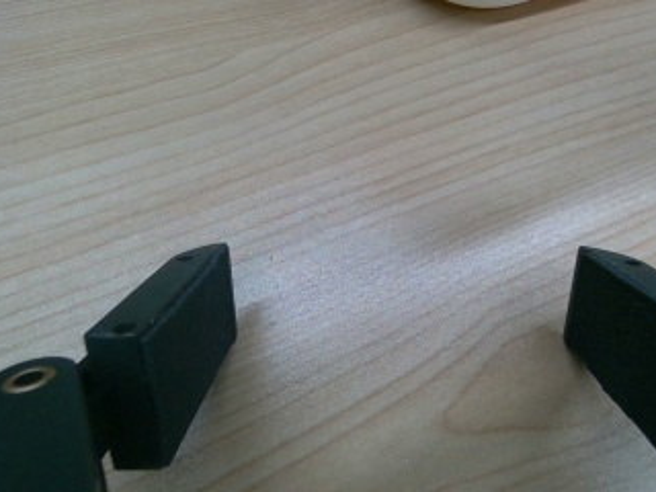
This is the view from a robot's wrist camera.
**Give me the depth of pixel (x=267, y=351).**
around 10.2 cm

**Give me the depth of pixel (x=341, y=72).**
around 14.4 cm

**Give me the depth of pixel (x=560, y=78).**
around 13.9 cm

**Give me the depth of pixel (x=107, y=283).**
around 11.3 cm

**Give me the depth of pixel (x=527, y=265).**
around 10.8 cm

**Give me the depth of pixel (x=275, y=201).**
around 12.2 cm

